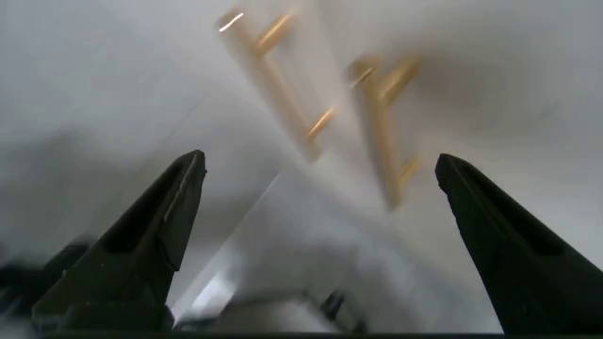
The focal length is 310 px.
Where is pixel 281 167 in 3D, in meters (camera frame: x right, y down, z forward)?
(-0.060, -0.005, 0.961)

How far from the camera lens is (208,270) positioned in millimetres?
962

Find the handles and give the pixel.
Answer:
[377, 122]

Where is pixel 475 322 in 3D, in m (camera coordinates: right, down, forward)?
(0.414, 0.365, 0.722)

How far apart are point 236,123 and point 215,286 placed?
56.4 centimetres

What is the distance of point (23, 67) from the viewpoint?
46.1 cm

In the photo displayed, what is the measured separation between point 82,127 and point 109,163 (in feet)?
0.285

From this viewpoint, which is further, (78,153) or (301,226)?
(301,226)

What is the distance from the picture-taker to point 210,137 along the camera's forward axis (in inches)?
29.25

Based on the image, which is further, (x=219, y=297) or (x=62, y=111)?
(x=219, y=297)

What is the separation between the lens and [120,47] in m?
0.532

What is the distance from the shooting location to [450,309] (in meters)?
0.750

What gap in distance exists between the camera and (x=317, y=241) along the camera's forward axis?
0.936 m

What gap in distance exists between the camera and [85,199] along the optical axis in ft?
1.990

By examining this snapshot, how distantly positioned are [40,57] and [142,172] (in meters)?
0.270

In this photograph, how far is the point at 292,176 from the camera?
3.365 feet

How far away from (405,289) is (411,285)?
0.70 inches

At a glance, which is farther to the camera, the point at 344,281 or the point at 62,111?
the point at 344,281
